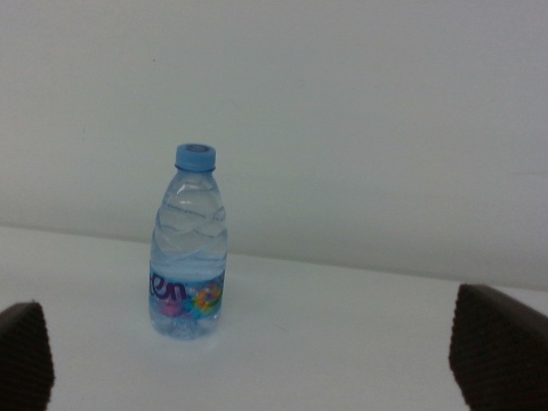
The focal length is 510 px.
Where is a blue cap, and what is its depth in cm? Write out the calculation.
Position in the image: (195, 154)
Endpoints: (176, 158), (215, 158)
Size in pixels = 215 − 176 = 39 px
Real size ≈ 3.0 cm
Distance from the camera = focal length × real size / size in pixels = 510 × 3.0 / 39 = 39.2 cm
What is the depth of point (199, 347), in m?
0.440
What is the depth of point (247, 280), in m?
0.557
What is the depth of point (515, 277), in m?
0.660
